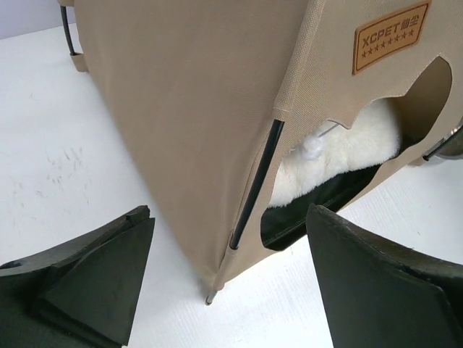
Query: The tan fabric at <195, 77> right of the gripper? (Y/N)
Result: N.
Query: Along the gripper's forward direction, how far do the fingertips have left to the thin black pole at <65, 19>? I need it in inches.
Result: 12 inches.
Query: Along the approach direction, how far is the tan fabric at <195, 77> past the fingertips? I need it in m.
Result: 0.11 meters.
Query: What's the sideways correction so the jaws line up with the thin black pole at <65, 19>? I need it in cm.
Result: Left 21 centimeters.
